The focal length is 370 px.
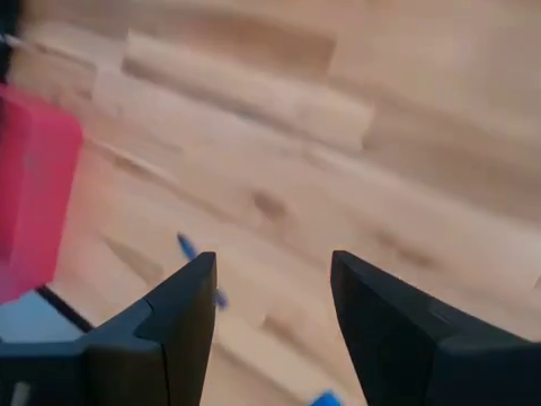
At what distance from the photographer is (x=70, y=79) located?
438 millimetres

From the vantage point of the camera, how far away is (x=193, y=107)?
1.191 feet

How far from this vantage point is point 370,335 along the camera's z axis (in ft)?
0.272

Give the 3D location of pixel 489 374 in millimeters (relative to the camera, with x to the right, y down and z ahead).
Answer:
(29, 23, 50)

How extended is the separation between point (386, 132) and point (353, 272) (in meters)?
0.221

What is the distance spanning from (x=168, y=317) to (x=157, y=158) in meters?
0.346

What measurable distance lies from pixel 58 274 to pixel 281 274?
13.37 inches

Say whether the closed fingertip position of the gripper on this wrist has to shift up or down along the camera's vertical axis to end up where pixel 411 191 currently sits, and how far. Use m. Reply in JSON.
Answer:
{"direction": "up", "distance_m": 0.028}

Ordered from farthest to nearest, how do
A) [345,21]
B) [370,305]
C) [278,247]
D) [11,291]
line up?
1. [11,291]
2. [278,247]
3. [345,21]
4. [370,305]

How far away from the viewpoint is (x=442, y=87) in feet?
0.886

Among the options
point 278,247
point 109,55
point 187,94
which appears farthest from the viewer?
point 109,55

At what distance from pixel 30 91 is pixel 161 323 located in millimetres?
544

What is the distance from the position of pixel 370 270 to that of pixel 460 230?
0.693ft

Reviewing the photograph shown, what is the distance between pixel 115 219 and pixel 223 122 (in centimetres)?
18.7

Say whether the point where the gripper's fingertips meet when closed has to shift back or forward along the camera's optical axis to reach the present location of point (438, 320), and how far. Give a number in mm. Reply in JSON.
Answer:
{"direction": "back", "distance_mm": 42}

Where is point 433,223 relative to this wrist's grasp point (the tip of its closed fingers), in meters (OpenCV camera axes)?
(0.118, -0.003, 0.171)

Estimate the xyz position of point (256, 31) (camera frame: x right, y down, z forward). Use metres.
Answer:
(-0.013, -0.154, 0.326)

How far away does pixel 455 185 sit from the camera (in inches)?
10.71

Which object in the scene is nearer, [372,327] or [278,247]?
[372,327]

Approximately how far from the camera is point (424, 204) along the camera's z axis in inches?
11.11

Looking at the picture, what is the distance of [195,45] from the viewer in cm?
35.5

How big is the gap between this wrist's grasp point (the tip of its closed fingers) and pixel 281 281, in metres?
0.235

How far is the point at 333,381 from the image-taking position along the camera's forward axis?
0.325 m

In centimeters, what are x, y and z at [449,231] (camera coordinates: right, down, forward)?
(13.0, 2.1, 27.7)

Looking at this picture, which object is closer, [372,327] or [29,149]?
[372,327]

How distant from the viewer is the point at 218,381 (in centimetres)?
38.0

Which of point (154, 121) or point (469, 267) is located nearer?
point (469, 267)
